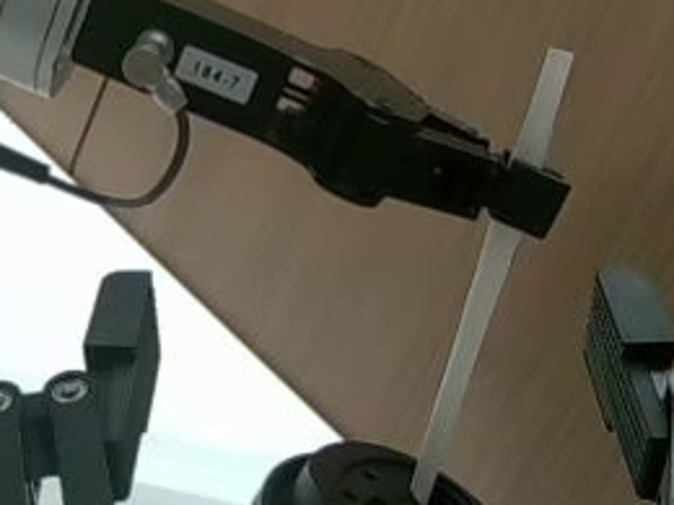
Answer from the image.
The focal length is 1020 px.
closer to viewer the spot at <320, 60> vs the spot at <361, 19>	spot at <320, 60>
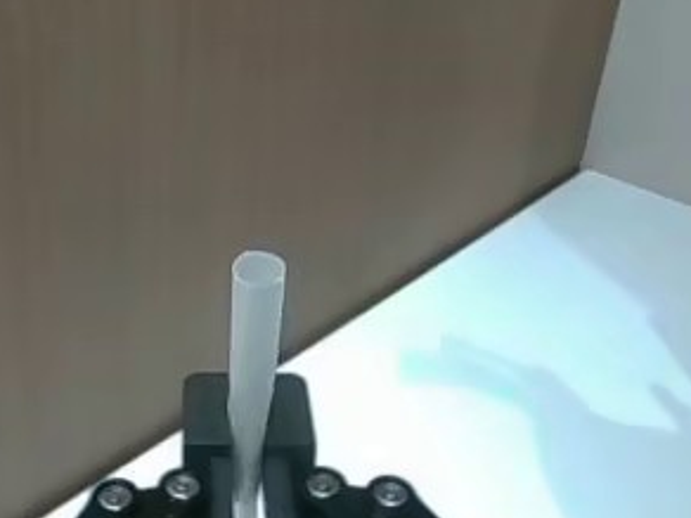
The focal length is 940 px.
closer to viewer the spot at <218, 72> vs the straw at pixel <256, 367>	straw at pixel <256, 367>
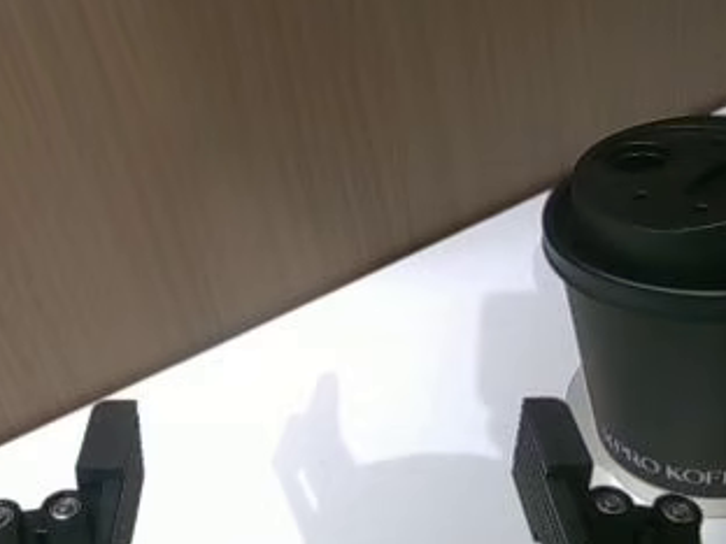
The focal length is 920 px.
closer to viewer the spot at <15, 487> vs the cup at pixel <710, 308>	cup at pixel <710, 308>
